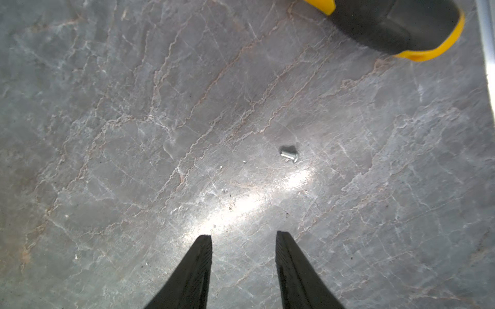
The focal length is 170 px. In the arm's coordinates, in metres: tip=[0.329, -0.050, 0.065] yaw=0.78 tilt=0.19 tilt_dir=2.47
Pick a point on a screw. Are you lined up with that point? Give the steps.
Screw: at (293, 156)
Going straight down, the gripper lands at: (246, 192)
Gap right in the picture ~ 0.037 m
Gap up in the picture ~ 0.033 m
Picture right, in the arm's axes = (cos(yaw), sin(yaw)) = (cos(0.78), sin(0.78)) = (0.711, 0.703)
Picture up, in the arm's axes = (-sin(yaw), cos(yaw)) = (-0.703, 0.711)
Move = gap right * picture right + gap up * picture up = 0.037 * (0.711, 0.703) + 0.033 * (-0.703, 0.711) = (0.003, 0.049) m
Target = tip + move = (0.329, -0.050) + (0.003, 0.049) = (0.332, -0.001) m
Distance to move = sqrt(0.003**2 + 0.049**2) = 0.049 m
Lined up (within 0.02 m)? 0.049 >= 0.02, so no
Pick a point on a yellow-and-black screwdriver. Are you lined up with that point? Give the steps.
Yellow-and-black screwdriver: at (411, 29)
Going straight down, the gripper lands at: (246, 192)
Gap right in the picture ~ 0.084 m
Gap up in the picture ~ 0.107 m
Picture right, in the arm's axes = (cos(yaw), sin(yaw)) = (cos(0.78), sin(0.78)) = (0.711, 0.703)
Picture up, in the arm's axes = (-sin(yaw), cos(yaw)) = (-0.703, 0.711)
Move = gap right * picture right + gap up * picture up = 0.084 * (0.711, 0.703) + 0.107 * (-0.703, 0.711) = (-0.015, 0.135) m
Target = tip + move = (0.329, -0.050) + (-0.015, 0.135) = (0.314, 0.085) m
Distance to move = sqrt((-0.015)**2 + 0.135**2) = 0.136 m
Lined up (within 0.02 m)? 0.136 >= 0.02, so no
